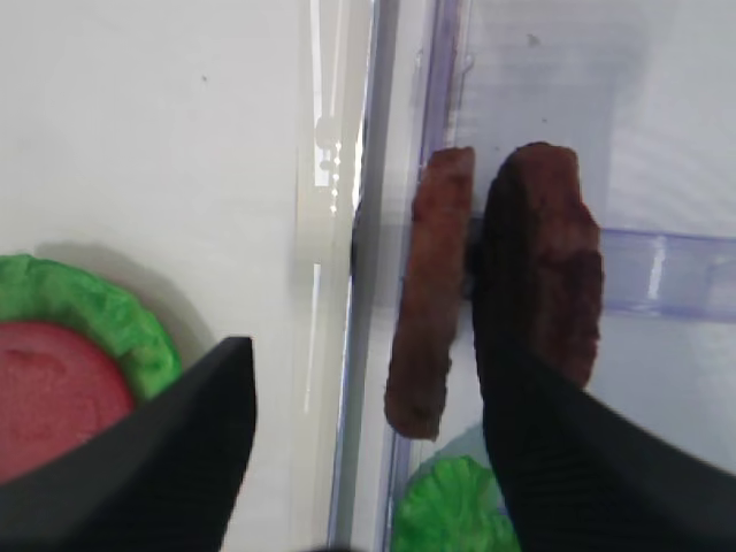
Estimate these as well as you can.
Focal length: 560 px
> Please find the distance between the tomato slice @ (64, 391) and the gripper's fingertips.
0.139m, roughly.
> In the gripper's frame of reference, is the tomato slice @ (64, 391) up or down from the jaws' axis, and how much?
It's 0.052m down in the gripper's frame.
